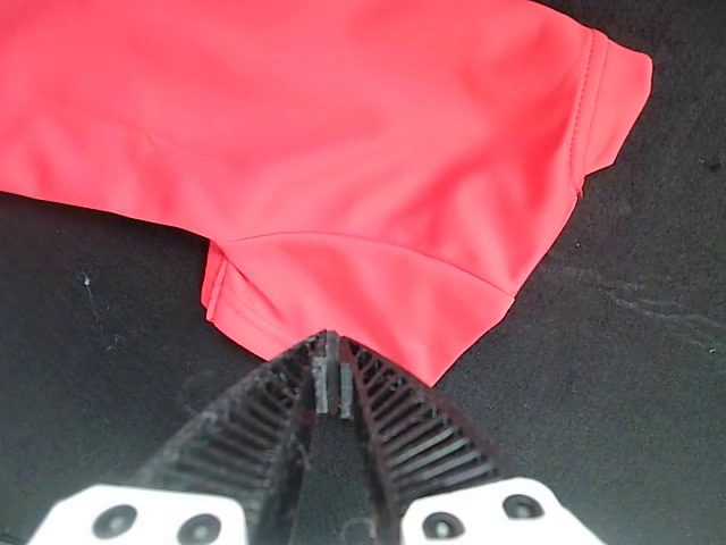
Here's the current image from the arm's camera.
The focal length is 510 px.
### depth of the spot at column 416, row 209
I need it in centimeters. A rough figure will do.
25 centimeters.

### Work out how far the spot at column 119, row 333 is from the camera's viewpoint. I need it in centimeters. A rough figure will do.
26 centimeters.

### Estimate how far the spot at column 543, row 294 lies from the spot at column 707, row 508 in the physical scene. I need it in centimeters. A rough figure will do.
17 centimeters.

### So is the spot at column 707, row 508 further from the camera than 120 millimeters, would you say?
Yep.

